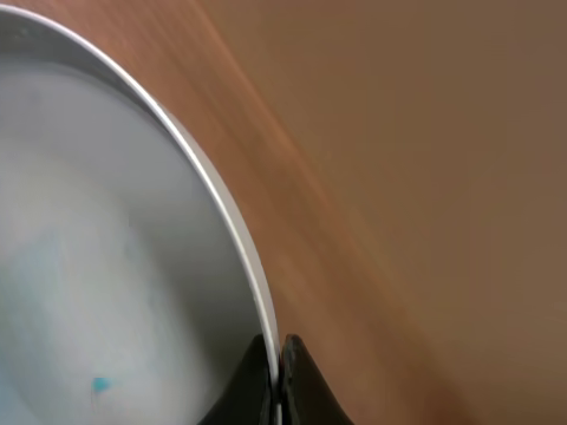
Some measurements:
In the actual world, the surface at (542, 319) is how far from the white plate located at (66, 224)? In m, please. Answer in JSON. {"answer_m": 0.588}
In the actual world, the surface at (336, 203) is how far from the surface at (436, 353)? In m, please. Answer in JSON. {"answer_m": 0.320}
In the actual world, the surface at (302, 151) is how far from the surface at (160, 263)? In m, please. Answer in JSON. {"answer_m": 0.439}
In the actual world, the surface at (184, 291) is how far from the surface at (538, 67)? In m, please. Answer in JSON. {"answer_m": 0.400}
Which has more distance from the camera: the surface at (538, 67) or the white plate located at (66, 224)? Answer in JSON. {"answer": "surface at (538, 67)"}
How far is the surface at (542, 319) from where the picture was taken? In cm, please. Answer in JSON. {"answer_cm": 51.6}
